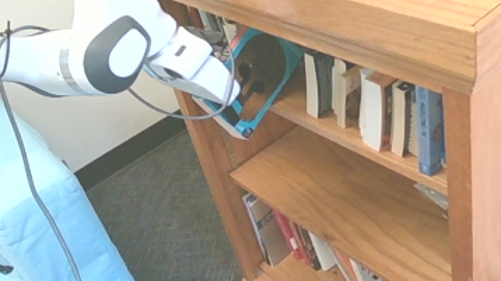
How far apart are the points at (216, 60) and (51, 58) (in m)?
0.22
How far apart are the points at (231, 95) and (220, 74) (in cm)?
3.9
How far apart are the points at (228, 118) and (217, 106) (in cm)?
4.1
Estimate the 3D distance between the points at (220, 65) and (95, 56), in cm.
18.2
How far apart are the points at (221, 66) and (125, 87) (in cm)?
14.5
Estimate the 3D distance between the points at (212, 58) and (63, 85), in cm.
20.4
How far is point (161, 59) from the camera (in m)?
0.81
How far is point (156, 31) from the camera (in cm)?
79.2
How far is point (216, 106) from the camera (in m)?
0.92
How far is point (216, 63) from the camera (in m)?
0.82
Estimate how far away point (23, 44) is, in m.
0.74
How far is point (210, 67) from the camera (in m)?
0.82
